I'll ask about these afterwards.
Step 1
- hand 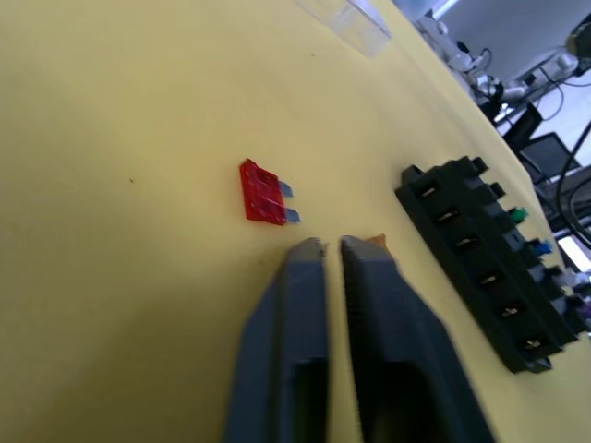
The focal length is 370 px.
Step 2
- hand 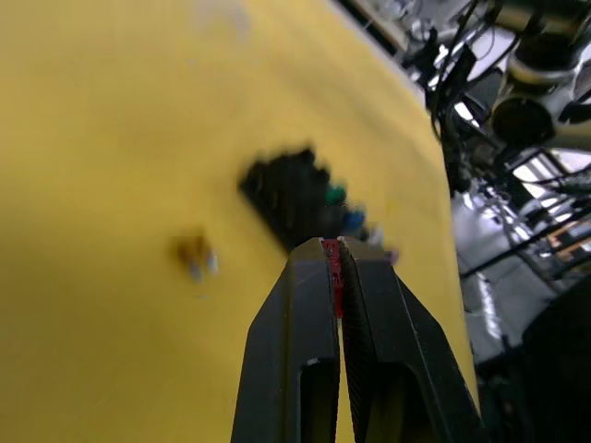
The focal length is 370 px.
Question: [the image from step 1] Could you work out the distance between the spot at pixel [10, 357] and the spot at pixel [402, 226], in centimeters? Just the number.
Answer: 15.3

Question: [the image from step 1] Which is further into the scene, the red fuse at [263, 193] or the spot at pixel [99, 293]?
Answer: red fuse at [263, 193]

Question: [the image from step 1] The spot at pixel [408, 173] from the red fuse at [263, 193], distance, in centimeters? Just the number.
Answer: 11.7

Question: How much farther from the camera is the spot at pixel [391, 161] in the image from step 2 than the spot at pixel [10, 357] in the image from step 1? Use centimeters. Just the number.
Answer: 33.4

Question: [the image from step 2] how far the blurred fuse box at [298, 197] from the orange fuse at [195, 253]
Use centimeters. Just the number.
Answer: 6.5

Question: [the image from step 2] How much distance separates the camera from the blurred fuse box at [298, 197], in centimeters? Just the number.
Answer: 20.2

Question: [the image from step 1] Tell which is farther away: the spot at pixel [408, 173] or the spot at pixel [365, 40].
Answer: spot at pixel [365, 40]

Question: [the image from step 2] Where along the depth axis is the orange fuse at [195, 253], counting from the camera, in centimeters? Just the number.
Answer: 17.0

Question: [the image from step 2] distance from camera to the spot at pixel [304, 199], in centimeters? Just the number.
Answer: 20.2

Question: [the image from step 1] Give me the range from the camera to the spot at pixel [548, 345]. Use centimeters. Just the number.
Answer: 15.6

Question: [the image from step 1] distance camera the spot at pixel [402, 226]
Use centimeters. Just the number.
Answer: 17.4

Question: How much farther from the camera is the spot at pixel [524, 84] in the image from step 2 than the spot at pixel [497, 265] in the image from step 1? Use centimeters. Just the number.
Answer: 18.4

